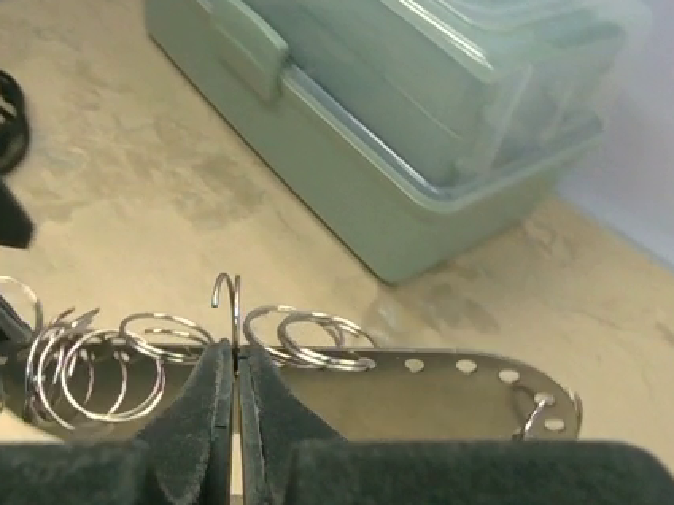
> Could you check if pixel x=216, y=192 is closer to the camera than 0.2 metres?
No.
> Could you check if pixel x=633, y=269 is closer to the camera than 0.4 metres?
No.
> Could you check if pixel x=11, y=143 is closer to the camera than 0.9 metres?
Yes.
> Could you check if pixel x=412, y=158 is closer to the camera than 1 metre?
Yes.
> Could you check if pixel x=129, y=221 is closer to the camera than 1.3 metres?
Yes.
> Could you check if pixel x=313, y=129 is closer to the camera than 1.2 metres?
Yes.
